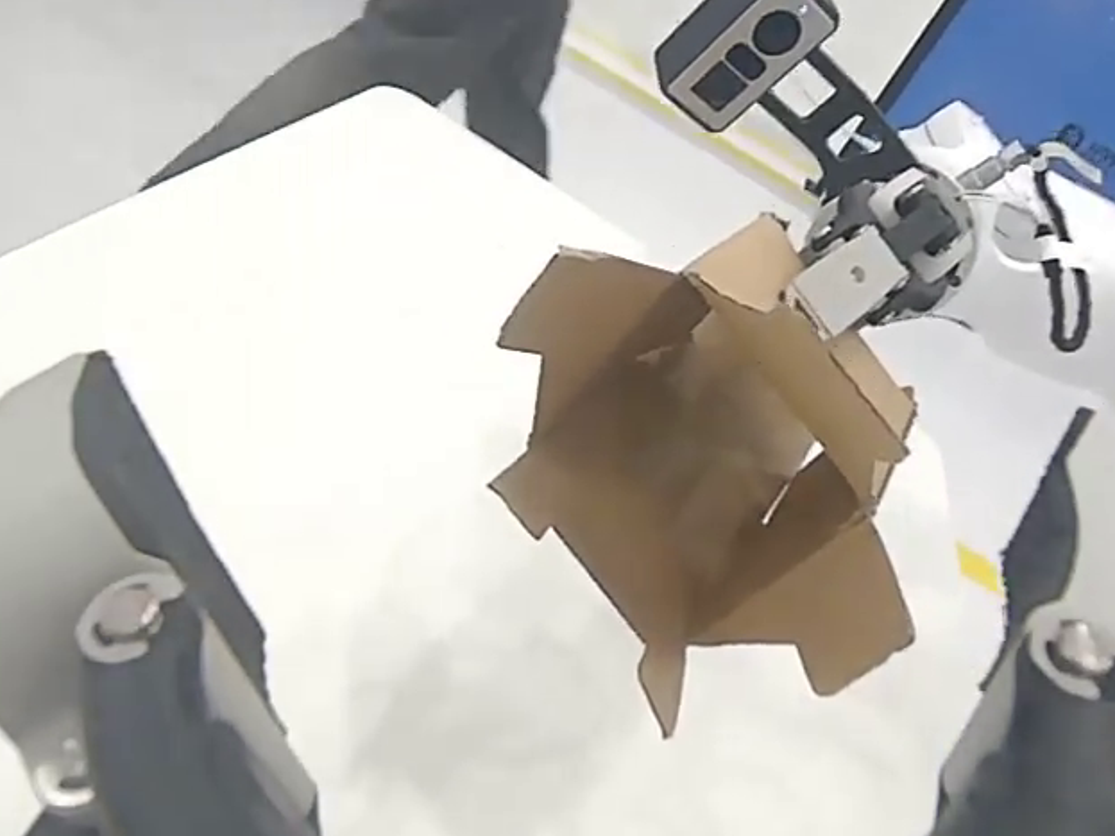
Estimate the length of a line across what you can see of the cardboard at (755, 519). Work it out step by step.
True size: about 13.0 cm
Edges: (569, 251), (862, 673)
Size in the image = sqrt((862 - 569)^2 + (673 - 251)^2) = 514 px
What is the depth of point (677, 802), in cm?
37.8
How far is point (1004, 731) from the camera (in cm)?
7.6
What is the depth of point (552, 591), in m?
0.431
